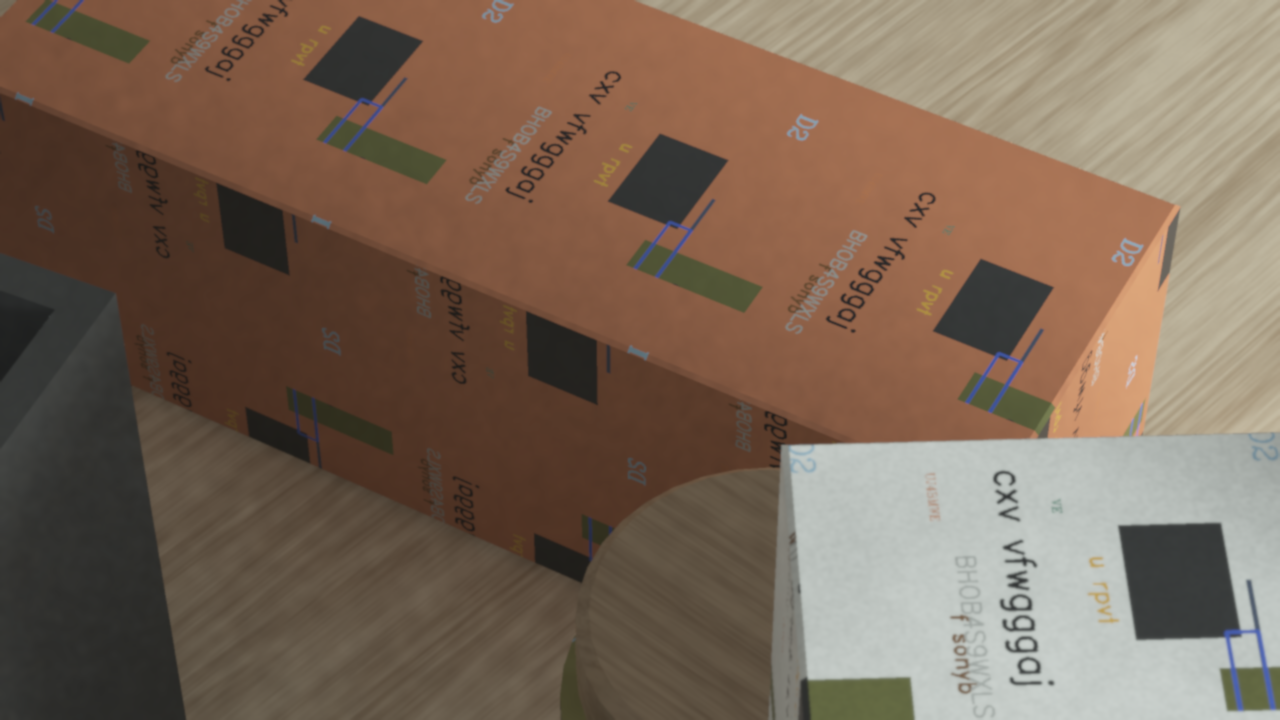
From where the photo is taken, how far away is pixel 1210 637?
39.3cm

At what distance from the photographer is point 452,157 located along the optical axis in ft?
2.082

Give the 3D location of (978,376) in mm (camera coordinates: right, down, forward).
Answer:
(57, 3, 600)

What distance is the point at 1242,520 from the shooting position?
0.404 meters

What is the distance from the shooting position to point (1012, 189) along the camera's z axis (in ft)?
2.065

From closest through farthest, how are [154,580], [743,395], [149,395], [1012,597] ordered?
[1012,597] → [154,580] → [743,395] → [149,395]

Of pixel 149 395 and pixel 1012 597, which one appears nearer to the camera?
pixel 1012 597

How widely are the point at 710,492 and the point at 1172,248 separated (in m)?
0.153

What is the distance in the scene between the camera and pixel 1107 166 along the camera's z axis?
73.4 centimetres

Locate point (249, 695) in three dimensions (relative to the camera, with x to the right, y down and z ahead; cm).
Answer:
(-7.1, 6.1, 64.6)

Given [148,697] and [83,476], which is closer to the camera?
[83,476]

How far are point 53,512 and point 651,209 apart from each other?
0.171 meters

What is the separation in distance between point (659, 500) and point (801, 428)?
0.086 metres

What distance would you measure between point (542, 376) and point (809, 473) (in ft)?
0.712

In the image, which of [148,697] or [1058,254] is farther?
[1058,254]

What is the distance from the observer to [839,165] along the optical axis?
2.078 feet

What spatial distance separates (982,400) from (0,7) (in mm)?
272

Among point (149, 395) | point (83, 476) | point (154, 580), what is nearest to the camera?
point (83, 476)

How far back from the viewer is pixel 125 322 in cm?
67.9

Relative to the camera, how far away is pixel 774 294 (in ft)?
2.010

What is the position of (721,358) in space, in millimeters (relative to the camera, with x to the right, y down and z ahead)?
(14, 0, 603)

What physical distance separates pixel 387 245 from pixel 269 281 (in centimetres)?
3.4

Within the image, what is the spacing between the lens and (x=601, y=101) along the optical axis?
2.113 feet
